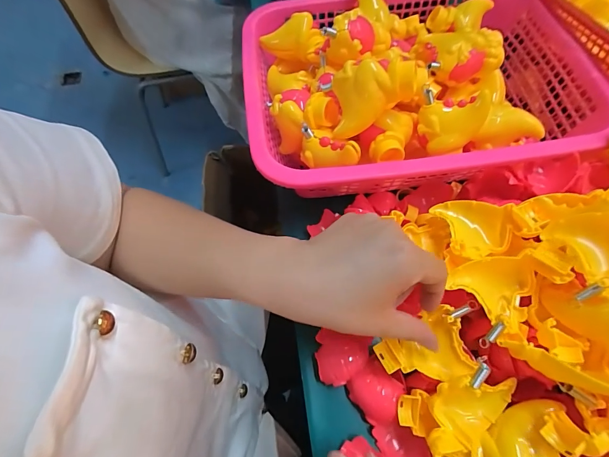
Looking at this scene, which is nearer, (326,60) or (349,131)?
(349,131)

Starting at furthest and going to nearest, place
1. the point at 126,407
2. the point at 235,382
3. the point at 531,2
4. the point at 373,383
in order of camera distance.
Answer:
the point at 531,2, the point at 235,382, the point at 373,383, the point at 126,407

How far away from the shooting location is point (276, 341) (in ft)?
1.539

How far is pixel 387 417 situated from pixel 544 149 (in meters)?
0.261

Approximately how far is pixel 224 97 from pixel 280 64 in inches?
25.29

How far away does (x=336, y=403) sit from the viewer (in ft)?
0.970

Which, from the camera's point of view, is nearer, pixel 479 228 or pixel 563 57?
pixel 479 228

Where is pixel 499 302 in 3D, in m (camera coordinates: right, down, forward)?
(0.145, 0.055, 0.245)

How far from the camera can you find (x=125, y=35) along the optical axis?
3.050ft

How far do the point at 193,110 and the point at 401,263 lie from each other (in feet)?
4.763

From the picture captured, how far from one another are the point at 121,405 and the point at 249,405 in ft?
0.717

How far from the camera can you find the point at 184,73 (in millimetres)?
885

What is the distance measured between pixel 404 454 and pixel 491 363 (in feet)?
0.327

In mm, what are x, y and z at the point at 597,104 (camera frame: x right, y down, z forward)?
(283, -119, 318)

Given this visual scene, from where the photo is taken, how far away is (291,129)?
318 mm

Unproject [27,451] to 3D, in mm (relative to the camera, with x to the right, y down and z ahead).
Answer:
(-109, 88, 130)

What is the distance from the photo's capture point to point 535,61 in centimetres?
38.8

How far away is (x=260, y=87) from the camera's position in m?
0.350

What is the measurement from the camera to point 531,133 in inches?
12.14

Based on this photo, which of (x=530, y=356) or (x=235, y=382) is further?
(x=235, y=382)

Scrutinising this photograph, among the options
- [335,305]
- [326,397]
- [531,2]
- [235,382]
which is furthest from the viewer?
[531,2]

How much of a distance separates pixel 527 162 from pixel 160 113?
1550 millimetres

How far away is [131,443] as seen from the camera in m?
0.174
